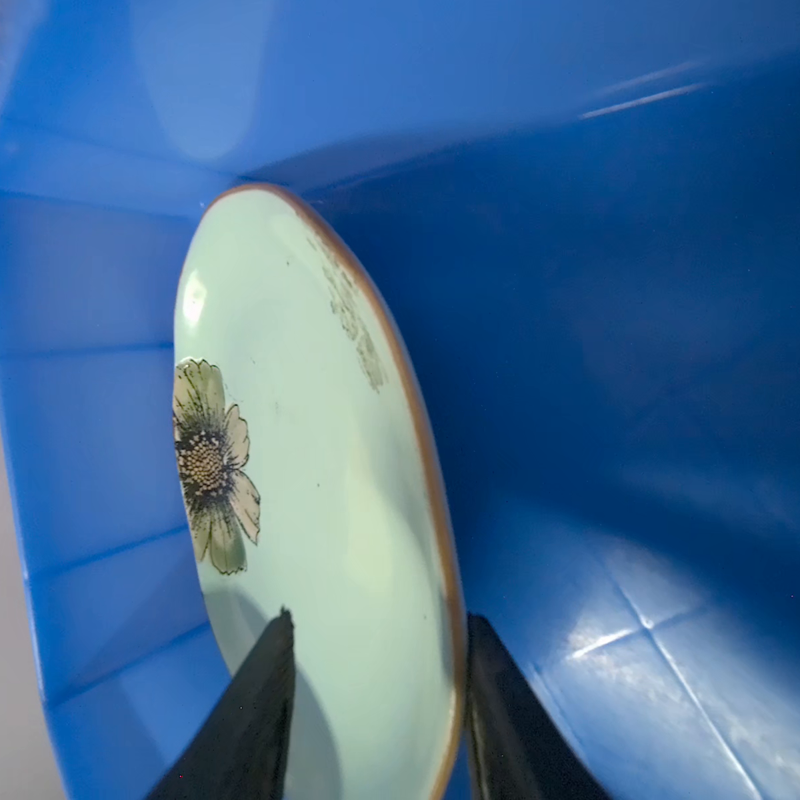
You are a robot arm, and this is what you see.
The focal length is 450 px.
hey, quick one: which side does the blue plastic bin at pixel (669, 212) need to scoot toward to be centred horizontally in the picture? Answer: Left.
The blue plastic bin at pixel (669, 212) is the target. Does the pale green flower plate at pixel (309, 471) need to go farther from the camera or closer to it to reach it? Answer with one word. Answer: Closer.
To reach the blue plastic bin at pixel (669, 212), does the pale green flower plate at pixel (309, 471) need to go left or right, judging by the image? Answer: Right.
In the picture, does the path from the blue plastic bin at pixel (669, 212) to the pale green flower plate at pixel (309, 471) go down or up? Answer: Down.
